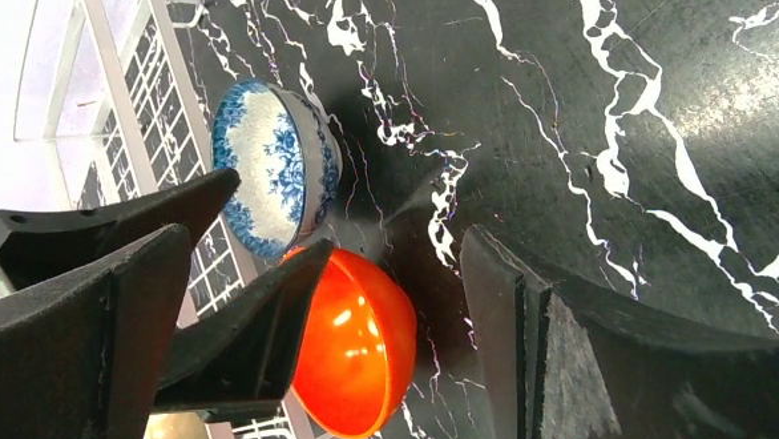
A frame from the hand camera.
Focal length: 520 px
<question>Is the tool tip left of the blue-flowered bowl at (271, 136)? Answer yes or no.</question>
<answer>no</answer>
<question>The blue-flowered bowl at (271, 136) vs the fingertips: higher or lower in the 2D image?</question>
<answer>higher</answer>
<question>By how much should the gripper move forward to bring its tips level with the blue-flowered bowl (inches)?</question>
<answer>7.4</answer>
